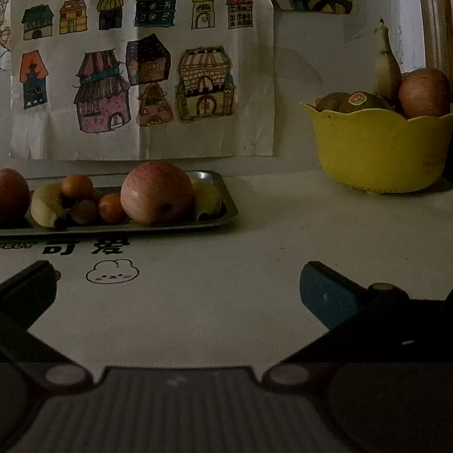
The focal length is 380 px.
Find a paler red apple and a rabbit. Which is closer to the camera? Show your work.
Paler red apple: pixel (157, 199), depth ≈ 33.9 cm
Rabbit: pixel (114, 272), depth ≈ 28.8 cm
Compare the depths: 28.8 < 33.9
Answer: rabbit
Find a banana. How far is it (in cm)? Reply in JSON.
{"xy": [44, 209], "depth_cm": 34.4}
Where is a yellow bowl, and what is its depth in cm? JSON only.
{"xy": [380, 145], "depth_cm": 35.9}
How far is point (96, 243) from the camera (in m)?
0.34
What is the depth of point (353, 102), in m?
0.38
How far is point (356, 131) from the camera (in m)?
0.37
